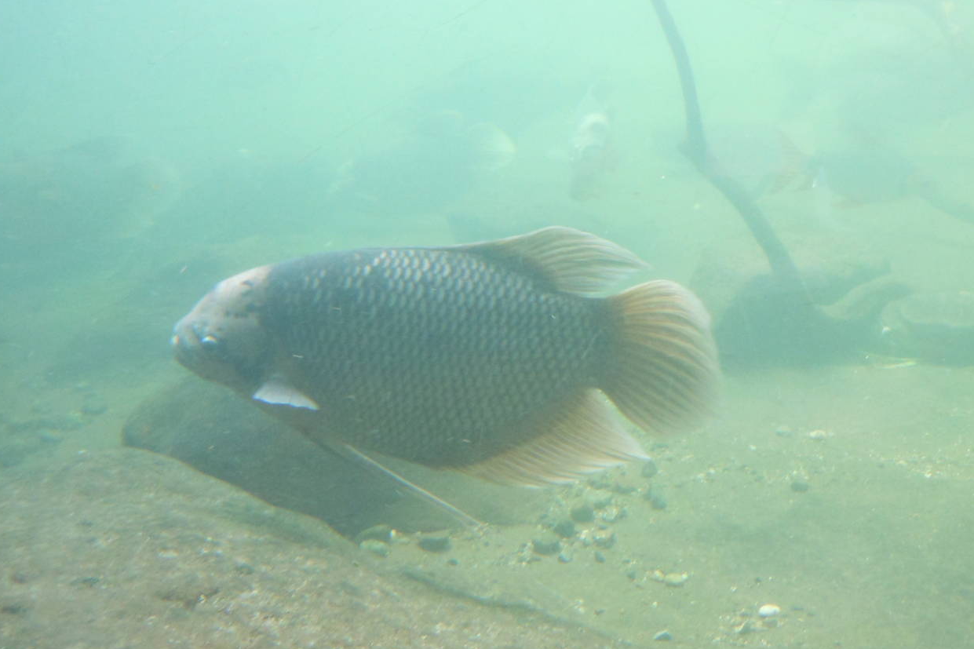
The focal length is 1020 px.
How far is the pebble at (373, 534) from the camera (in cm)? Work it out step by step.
Edge pixels: (359, 533), (394, 533)
Real size ≈ 4.8 cm
Size in the image = 394 - 359 = 35 px
Depth = focal length · real size / size in the image = 1020 · 4.8 / 35 = 139.9 cm
